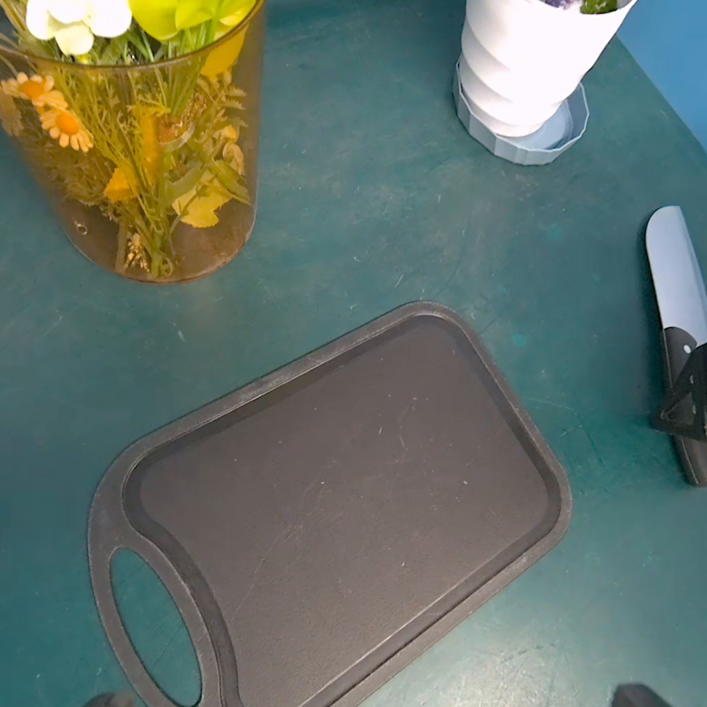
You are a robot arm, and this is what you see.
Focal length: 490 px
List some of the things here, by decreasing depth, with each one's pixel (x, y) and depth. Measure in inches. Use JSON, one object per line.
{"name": "orange flower", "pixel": [62, 124], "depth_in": 9.2}
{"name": "orange flower", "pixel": [41, 91], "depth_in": 8.6}

